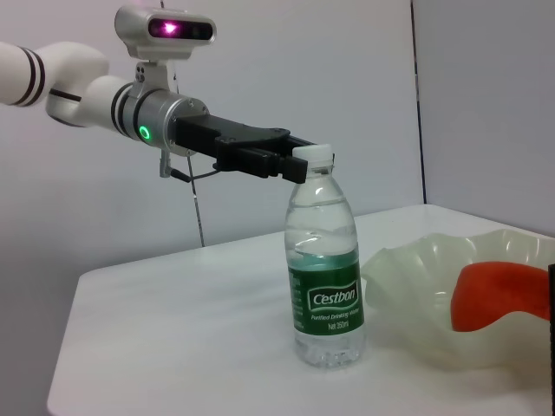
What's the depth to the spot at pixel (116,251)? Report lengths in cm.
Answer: 84.9
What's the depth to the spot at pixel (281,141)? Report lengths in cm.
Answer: 41.7
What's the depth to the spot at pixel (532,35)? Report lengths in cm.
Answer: 66.4
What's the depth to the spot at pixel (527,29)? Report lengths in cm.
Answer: 67.0
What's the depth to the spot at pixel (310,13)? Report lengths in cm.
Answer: 85.9
